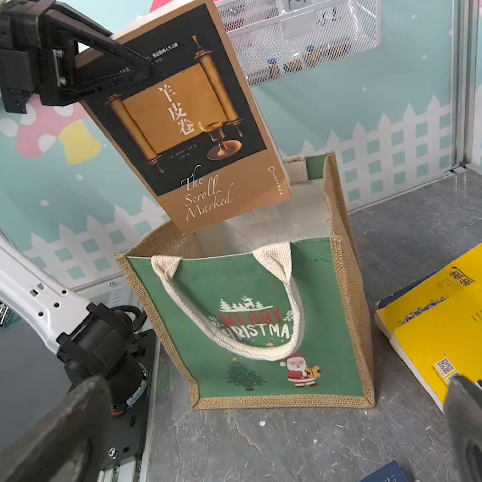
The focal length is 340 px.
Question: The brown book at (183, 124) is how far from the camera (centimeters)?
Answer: 33.4cm

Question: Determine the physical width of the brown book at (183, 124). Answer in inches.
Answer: 5.6in

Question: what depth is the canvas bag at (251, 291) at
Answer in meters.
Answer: 0.353m

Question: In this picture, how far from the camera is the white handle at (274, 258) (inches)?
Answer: 12.5in

